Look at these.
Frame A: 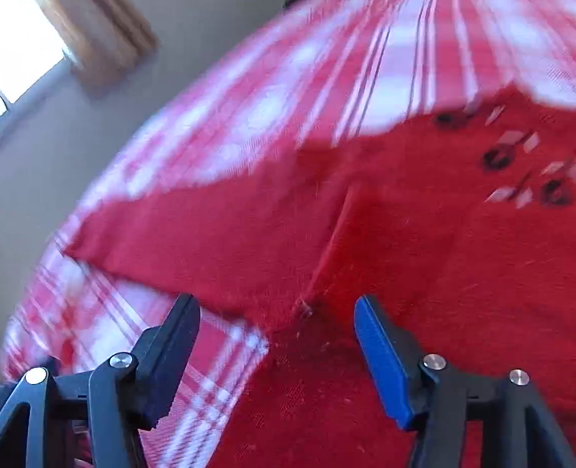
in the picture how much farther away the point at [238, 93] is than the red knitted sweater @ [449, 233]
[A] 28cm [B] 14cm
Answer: [A]
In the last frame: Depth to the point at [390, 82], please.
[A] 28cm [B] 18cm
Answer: [A]
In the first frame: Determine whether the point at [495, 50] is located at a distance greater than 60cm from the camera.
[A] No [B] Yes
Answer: [A]
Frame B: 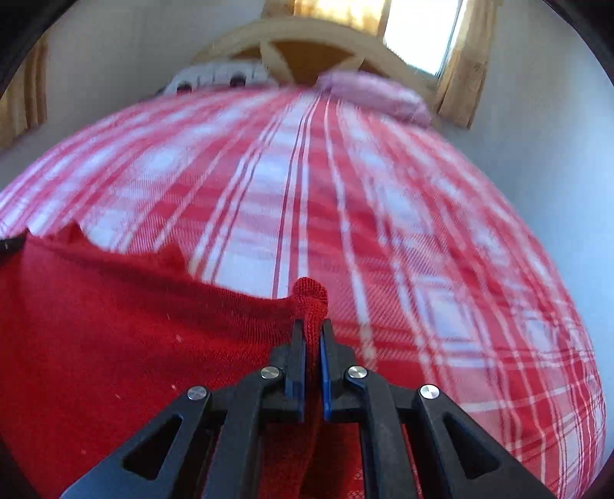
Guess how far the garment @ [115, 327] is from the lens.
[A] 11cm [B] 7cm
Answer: [A]
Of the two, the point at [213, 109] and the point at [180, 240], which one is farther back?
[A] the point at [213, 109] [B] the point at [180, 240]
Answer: [A]
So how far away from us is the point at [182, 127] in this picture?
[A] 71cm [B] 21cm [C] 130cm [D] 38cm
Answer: [D]
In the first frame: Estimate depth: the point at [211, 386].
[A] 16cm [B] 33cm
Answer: [A]
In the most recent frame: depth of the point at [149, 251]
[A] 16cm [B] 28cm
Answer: [A]
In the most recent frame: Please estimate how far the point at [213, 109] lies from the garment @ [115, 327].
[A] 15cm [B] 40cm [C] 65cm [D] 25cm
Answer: [C]
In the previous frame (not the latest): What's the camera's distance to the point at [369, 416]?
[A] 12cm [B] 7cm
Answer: [A]
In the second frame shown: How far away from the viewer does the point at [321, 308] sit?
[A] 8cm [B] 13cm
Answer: [B]
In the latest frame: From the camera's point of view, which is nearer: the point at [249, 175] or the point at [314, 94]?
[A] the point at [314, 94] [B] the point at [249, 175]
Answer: [B]
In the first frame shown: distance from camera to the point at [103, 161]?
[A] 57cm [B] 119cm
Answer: [B]
